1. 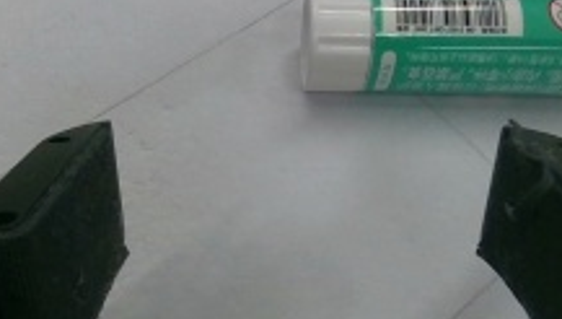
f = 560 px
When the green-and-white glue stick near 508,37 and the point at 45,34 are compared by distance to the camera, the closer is the green-and-white glue stick near 508,37.
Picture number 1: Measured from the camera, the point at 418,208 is 14 cm away.
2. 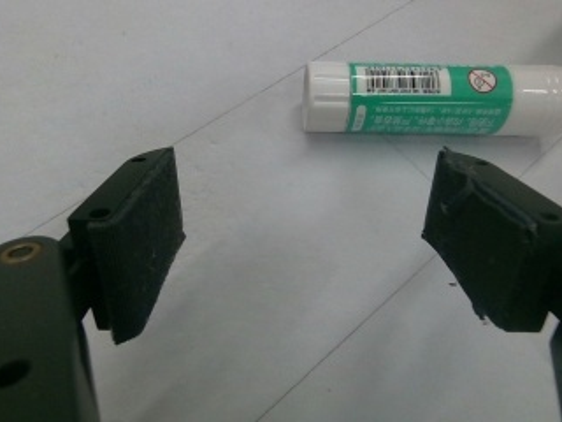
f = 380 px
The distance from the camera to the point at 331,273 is 13 cm.
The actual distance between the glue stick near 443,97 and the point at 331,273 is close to 7 cm.
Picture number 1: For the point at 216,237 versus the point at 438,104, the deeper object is the point at 438,104.
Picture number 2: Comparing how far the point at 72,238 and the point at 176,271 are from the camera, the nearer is the point at 72,238.
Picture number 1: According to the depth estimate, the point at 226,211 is 13 cm from the camera.
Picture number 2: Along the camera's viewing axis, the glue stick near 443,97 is 13 cm out.
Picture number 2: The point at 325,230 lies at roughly 13 cm from the camera.
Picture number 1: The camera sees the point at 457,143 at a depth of 15 cm.
